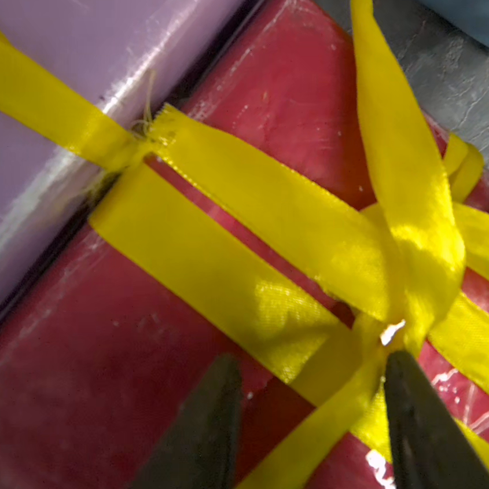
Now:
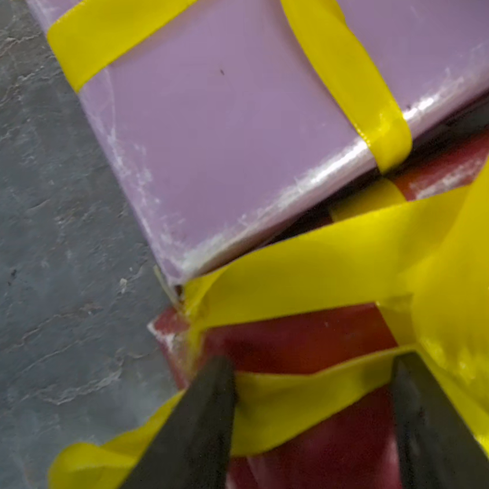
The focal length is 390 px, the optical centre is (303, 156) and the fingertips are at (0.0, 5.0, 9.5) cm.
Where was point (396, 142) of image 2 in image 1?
[109, 139]
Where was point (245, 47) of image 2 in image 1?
out of view
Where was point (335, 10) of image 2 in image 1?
out of view
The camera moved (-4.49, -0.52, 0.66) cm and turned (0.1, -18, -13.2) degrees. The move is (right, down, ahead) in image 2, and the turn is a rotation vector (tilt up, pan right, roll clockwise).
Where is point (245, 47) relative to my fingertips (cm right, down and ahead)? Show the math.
In image 1: out of view, so can't triangulate
Depth ≈ 10.0 cm
Right of the camera ≈ -1.5 cm
Down from the camera ≈ -2.6 cm
Offset = (right, down, depth) - fingertips = (-1.5, -2.6, 10.0) - (0.0, 5.0, 9.5) = (-1.5, -7.6, 0.5) cm
Would the fingertips close on that exact spot? no
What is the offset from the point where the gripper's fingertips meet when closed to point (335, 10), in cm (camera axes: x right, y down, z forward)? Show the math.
In image 1: out of view, so can't triangulate
Depth ≈ 9.7 cm
Right of the camera ≈ 0.8 cm
Down from the camera ≈ -3.4 cm
Offset = (right, down, depth) - fingertips = (0.8, -3.4, 9.7) - (0.0, 5.0, 9.5) = (0.8, -8.4, 0.2) cm
Would the fingertips close on that exact spot? no
